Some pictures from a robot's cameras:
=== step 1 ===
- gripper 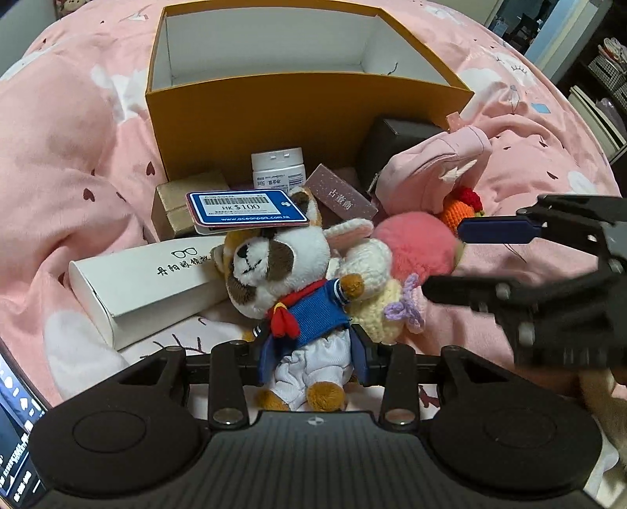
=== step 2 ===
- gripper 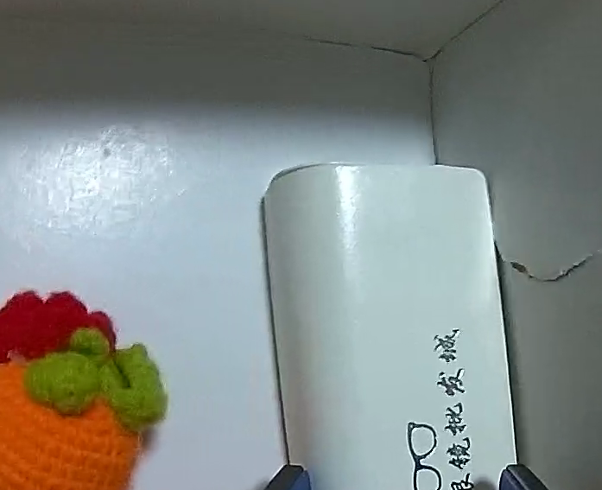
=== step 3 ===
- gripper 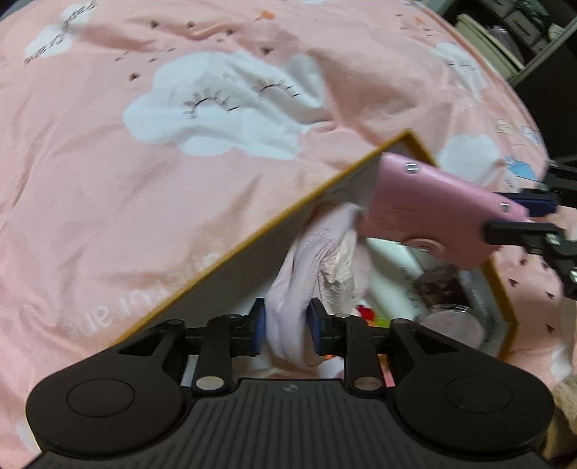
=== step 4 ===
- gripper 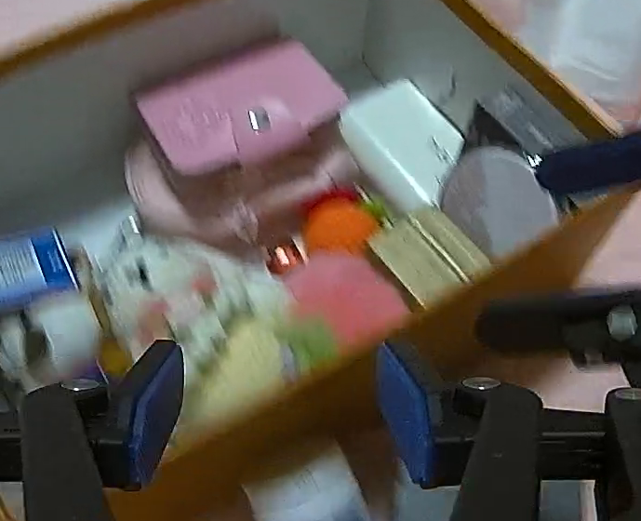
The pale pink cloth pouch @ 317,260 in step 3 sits 15 cm from the camera.
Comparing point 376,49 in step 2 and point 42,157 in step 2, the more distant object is point 376,49 in step 2.
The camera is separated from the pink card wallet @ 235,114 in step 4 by 35 cm.
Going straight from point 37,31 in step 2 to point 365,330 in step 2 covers 13 cm.
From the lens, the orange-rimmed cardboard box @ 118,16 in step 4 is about 32 cm away.
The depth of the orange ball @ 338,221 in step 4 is 35 cm.
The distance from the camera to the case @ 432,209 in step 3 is 14 cm.
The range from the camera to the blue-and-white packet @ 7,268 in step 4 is 29 cm.
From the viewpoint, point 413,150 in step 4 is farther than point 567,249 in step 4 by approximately 10 cm.
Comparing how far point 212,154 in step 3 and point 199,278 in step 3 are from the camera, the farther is point 212,154 in step 3.
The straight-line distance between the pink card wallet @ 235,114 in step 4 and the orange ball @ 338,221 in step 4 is 8 cm.
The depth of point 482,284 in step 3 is 20 cm.
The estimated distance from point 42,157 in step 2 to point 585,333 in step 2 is 16 cm.
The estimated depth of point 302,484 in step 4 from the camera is 26 cm.
